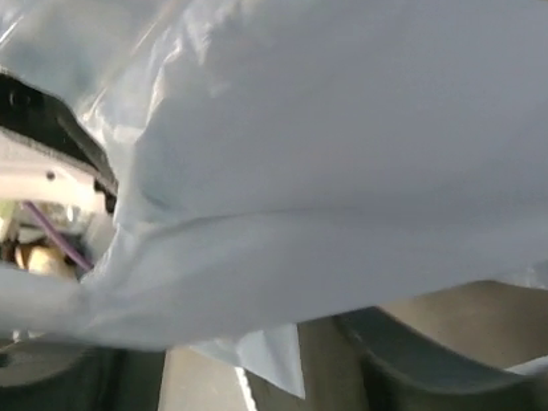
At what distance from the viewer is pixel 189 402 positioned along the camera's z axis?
0.57 metres

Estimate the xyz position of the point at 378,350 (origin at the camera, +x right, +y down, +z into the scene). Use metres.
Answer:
(0.016, 0.023, 0.083)

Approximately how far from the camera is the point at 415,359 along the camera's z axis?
0.08 m

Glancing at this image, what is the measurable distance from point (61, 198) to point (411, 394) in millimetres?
448

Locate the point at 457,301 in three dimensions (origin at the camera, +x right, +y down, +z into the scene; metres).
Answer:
(0.118, 0.062, 0.343)

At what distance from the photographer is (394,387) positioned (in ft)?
0.21

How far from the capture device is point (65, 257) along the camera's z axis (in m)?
0.92

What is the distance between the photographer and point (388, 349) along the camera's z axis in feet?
0.27

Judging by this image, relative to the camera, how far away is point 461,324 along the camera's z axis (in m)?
0.34

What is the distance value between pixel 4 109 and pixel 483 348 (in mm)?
294

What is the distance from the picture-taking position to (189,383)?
1.878ft

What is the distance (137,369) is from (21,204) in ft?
2.79

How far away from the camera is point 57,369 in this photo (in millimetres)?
68

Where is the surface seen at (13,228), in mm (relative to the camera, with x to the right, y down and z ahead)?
(-713, 64, 1387)

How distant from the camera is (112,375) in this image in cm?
8.4
